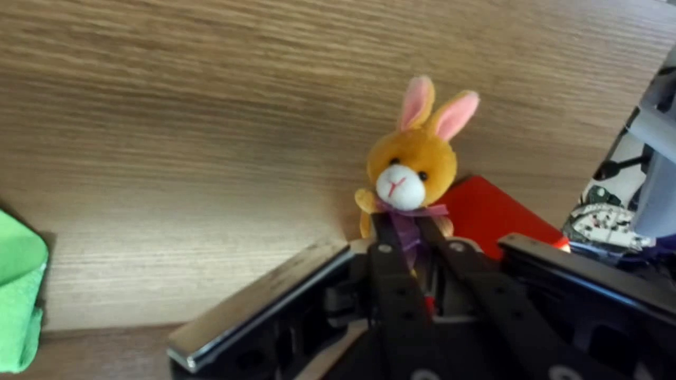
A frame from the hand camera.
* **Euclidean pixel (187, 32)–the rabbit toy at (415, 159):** 138 mm
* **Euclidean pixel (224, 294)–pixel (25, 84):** 184 mm
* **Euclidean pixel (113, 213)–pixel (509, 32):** 275 mm
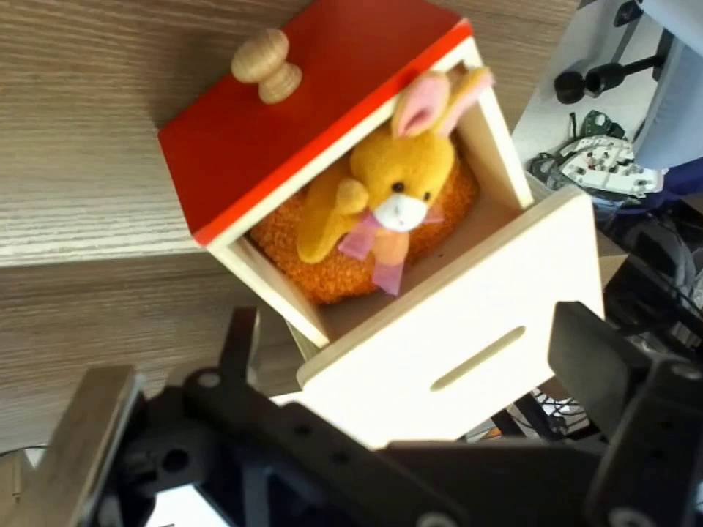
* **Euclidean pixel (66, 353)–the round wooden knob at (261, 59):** 221 mm
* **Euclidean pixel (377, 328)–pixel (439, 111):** 100 mm
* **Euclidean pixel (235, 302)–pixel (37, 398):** 138 mm
